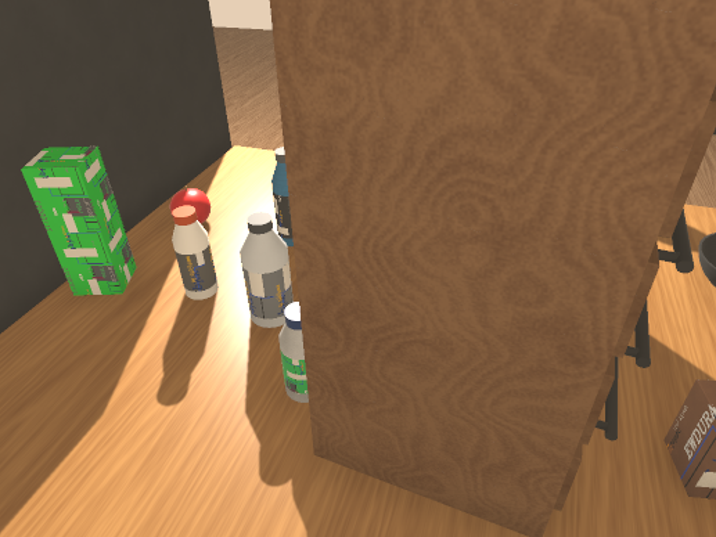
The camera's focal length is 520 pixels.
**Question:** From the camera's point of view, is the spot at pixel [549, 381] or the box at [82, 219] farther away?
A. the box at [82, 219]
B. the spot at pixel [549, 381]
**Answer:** A.

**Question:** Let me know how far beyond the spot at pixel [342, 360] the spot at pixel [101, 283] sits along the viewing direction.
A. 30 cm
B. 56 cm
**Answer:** A.

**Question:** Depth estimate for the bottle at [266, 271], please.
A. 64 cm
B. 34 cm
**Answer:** A.

